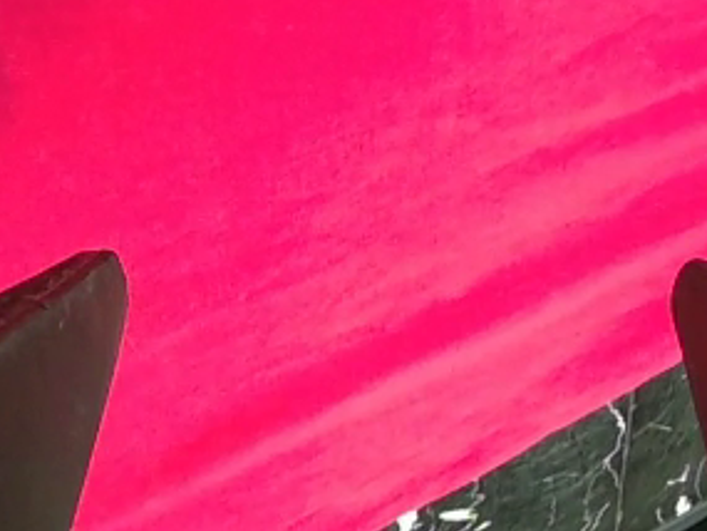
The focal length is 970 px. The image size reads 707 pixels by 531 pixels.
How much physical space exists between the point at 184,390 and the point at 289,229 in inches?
1.85

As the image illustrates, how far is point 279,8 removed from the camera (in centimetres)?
18.0

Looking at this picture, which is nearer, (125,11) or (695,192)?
(125,11)

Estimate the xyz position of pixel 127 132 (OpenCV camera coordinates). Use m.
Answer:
(-0.042, -0.025, 0.183)

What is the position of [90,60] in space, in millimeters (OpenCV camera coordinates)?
(-46, -36, 171)

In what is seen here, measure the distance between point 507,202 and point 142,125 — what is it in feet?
0.316

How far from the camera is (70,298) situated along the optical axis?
12.9 centimetres

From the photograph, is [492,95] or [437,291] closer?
[492,95]

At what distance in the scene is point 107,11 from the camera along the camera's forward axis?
0.547 feet

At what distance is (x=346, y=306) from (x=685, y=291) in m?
0.104

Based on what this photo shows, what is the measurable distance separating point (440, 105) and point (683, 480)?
0.771 ft

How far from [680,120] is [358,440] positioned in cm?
12.2

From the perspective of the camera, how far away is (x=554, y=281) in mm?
265

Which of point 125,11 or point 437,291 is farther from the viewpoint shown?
point 437,291

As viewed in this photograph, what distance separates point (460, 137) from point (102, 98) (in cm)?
8.2

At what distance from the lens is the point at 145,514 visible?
25.1cm

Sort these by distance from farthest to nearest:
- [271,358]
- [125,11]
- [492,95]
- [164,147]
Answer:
[271,358] > [492,95] > [164,147] > [125,11]

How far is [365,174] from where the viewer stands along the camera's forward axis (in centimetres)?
21.4

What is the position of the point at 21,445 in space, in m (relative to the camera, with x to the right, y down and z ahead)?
(-0.038, 0.020, 0.115)

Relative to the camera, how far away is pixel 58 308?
12.5 centimetres

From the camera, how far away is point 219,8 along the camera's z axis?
0.574ft

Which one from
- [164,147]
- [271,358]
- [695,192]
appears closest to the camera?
[164,147]

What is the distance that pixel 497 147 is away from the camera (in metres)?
0.226
